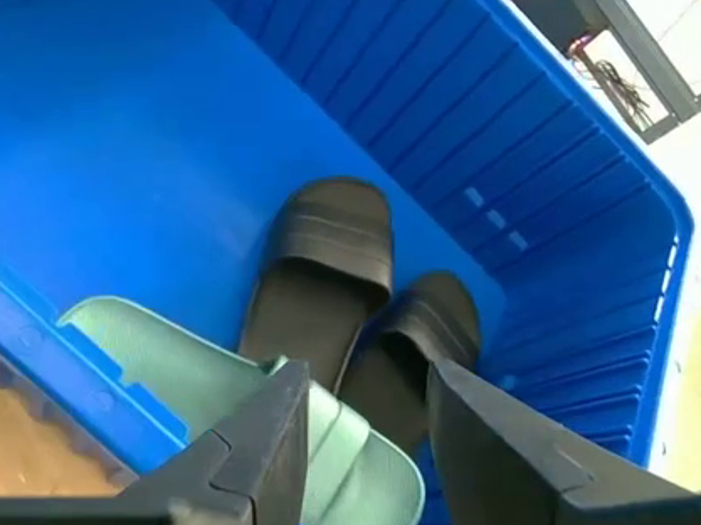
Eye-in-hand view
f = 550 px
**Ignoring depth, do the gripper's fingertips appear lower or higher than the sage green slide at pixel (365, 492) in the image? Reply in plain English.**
The gripper's fingertips are higher in the image.

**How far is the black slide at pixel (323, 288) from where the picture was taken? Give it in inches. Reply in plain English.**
From the viewpoint of this photo, the black slide at pixel (323, 288) is 17.8in away.

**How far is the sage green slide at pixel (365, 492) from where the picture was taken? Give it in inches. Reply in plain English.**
From the viewpoint of this photo, the sage green slide at pixel (365, 492) is 14.1in away.

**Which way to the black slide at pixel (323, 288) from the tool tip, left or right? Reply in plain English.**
In this image, the black slide at pixel (323, 288) sits on the gripper's left.

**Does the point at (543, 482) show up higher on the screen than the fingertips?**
No.

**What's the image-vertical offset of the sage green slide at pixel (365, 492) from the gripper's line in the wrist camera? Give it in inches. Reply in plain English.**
The gripper's vertical error to the sage green slide at pixel (365, 492), expressed in its own frame, is 7.7in down.

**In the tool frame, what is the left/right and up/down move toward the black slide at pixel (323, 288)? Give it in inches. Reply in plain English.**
To line the gripper up with the black slide at pixel (323, 288) in its own frame, it should move 0.4in left and 4.0in down.

